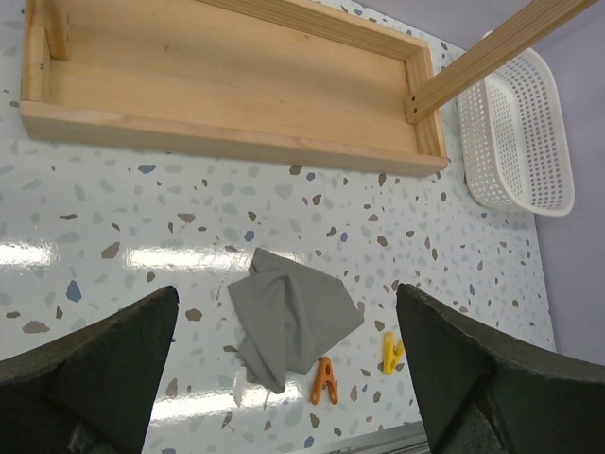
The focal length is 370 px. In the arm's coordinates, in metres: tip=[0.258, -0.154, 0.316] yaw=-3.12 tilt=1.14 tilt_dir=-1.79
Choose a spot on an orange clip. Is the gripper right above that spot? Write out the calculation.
Orange clip: at (324, 377)
Where the gripper would land: (171, 309)
Error right in the image: about 0.190 m
Error up in the image: about -0.082 m
Image right, in the arm's axes = (cos(yaw), sin(yaw)) = (cos(-3.12), sin(-3.12)) = (-1.000, -0.022)
Image up, in the arm's axes = (-sin(yaw), cos(yaw)) = (0.022, -1.000)
Move = error right * image right + error up * image up = 0.190 * (-1.000, -0.022) + (-0.082) * (0.022, -1.000) = (-0.192, 0.078) m
Goal = tip + move = (0.258, -0.154) + (-0.192, 0.078) = (0.066, -0.076) m
Length of the move = sqrt((-0.192)^2 + 0.078^2) = 0.207 m
Lined up (within 0.02 m)? 0.207 >= 0.02, so no
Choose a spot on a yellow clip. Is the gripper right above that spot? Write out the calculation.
Yellow clip: at (393, 354)
Where the gripper would land: (171, 309)
Error right in the image: about 0.309 m
Error up in the image: about -0.058 m
Image right, in the arm's axes = (cos(yaw), sin(yaw)) = (cos(-3.12), sin(-3.12)) = (-1.000, -0.022)
Image up, in the arm's axes = (-sin(yaw), cos(yaw)) = (0.022, -1.000)
Move = error right * image right + error up * image up = 0.309 * (-1.000, -0.022) + (-0.058) * (0.022, -1.000) = (-0.310, 0.051) m
Goal = tip + move = (0.258, -0.154) + (-0.310, 0.051) = (-0.052, -0.103) m
Length of the move = sqrt((-0.310)^2 + 0.051^2) = 0.314 m
Lined up (within 0.02 m)? 0.314 >= 0.02, so no
